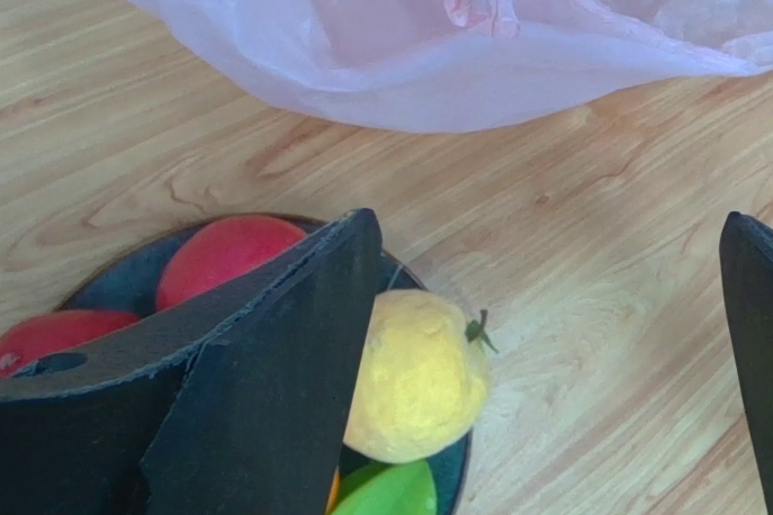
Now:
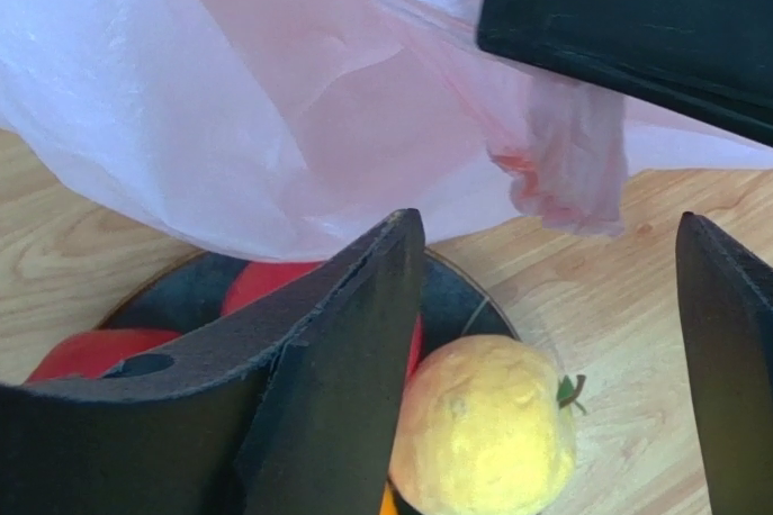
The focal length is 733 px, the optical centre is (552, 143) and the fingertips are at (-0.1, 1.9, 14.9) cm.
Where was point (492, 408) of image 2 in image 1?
[404, 340]
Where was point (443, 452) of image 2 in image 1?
[366, 383]
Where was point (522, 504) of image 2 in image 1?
[441, 421]
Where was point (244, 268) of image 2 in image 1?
[175, 258]
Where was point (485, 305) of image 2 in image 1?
[400, 271]
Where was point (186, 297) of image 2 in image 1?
[124, 290]
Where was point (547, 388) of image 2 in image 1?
[454, 322]
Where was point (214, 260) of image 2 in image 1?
[149, 255]
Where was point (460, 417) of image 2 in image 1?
[377, 351]
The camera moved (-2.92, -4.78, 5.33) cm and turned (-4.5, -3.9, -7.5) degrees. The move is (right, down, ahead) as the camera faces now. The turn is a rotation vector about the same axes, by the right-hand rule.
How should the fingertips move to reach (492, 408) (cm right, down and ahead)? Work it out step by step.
In image 1: (404, 340)
Lens distortion: small
With the camera's turn undone = (404, 340) rotated by (4.5, 3.9, 7.5) degrees = (437, 261)
Shift in y = 261 − 408 = -147 px
Pixels from centre = 261 − 143 = 118 px
Depth = (focal length × move down − pixels from centre × move ahead) ÷ shift = (733 × (-4.78) − 118 × 5.33) ÷ (-147) = (-3503.74 − 628.94) ÷ (-147) = -4132.68 ÷ (-147) = 28.1 cm
Right of the camera = (x − centre x) × depth ÷ focal length = (492 − 552) × 28.1 ÷ 733 = -2.3 cm
Down from the camera = (y − centre y) × depth ÷ focal length = (408 − 143) × 28.1 ÷ 733 = 10.2 cm
Offset = (right, down, depth) − fingertips = (-2.3, 10.2, 28.1) − (-0.1, 1.9, 14.9) = (-2.2, 8.3, 13.2) cm
Between the fingers? no
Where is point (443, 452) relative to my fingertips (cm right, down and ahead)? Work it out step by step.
In image 1: (366, 383)
Lens distortion: small
With the camera's turn undone = (366, 383) rotated by (4.5, 3.9, 7.5) degrees = (397, 296)
Shift in y = 296 − 452 = -156 px
Pixels from centre = 296 − 143 = 153 px
Depth = (focal length × move down − pixels from centre × move ahead) ÷ shift = (733 × (-4.78) − 153 × 5.33) ÷ (-156) = (-3503.74 − 815.49) ÷ (-156) = -4319.23 ÷ (-156) = 27.7 cm
Right of the camera = (x − centre x) × depth ÷ focal length = (443 − 552) × 27.7 ÷ 733 = -4.1 cm
Down from the camera = (y − centre y) × depth ÷ focal length = (452 − 143) × 27.7 ÷ 733 = 11.7 cm
Offset = (right, down, depth) − fingertips = (-4.1, 11.7, 27.7) − (-0.1, 1.9, 14.9) = (-4.0, 9.8, 12.8) cm
Between the fingers? no
